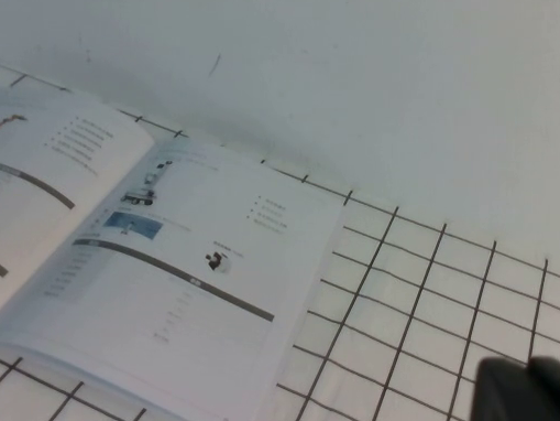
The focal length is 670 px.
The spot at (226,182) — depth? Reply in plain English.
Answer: The distance from the camera to the spot at (226,182) is 25.5 in.
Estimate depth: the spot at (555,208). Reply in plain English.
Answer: The range from the camera to the spot at (555,208) is 24.4 in.
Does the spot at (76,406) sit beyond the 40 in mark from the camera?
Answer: nope
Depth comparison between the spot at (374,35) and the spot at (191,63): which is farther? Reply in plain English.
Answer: Of the spot at (374,35) and the spot at (191,63), the one with the larger depth is the spot at (191,63).
